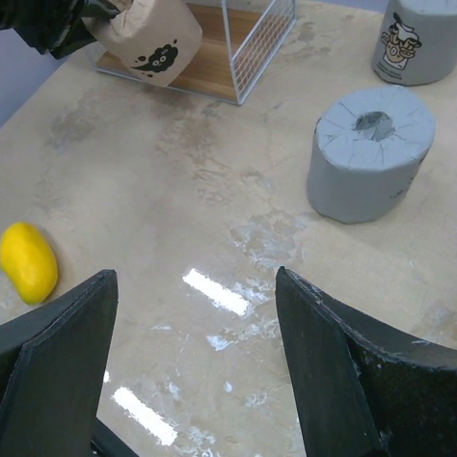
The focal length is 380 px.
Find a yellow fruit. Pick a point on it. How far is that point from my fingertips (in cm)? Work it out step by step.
Where the fingertips would meet: at (194, 277), depth ≈ 14.9 cm
Yellow fruit: at (30, 261), depth ≈ 46.8 cm
Forward = object depth - fingertip depth = 46.8 - 14.9 = 31.9 cm
Right of the fingertips ≈ -20.7 cm
Down from the fingertips ≈ 2.0 cm
Distance = √(forward² + right² + down²) = √(31.9² + (-20.7)² + 2.0²) = 38.1 cm
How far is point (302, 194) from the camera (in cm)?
47.7
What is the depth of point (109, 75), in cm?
67.1
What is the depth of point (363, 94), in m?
0.384
